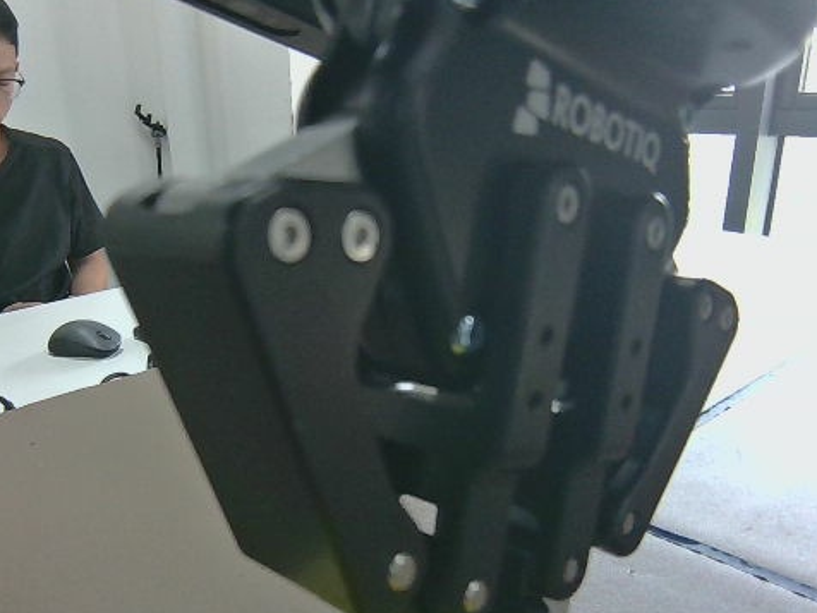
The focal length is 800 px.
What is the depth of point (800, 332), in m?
0.738
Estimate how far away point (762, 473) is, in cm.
50.0
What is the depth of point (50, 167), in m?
1.716
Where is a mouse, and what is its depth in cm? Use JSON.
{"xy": [78, 339], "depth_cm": 108.6}
